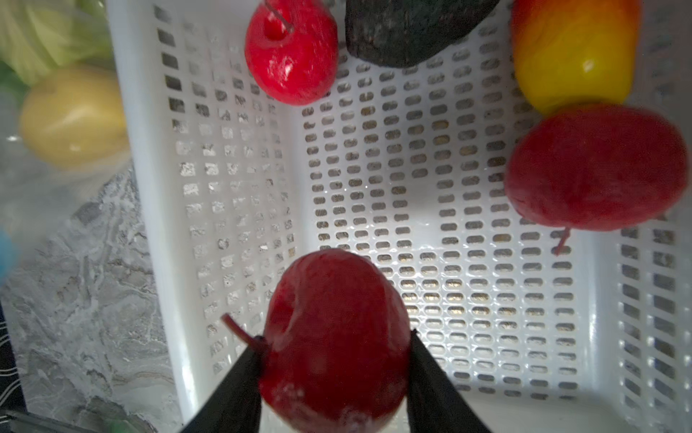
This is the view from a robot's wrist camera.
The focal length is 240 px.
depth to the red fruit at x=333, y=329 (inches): 3
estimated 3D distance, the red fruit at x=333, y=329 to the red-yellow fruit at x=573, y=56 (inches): 6
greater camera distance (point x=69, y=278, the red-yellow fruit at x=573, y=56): point x=69, y=278
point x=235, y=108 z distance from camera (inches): 6
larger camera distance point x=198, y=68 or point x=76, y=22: point x=76, y=22
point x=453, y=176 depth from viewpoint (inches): 7
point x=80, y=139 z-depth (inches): 7
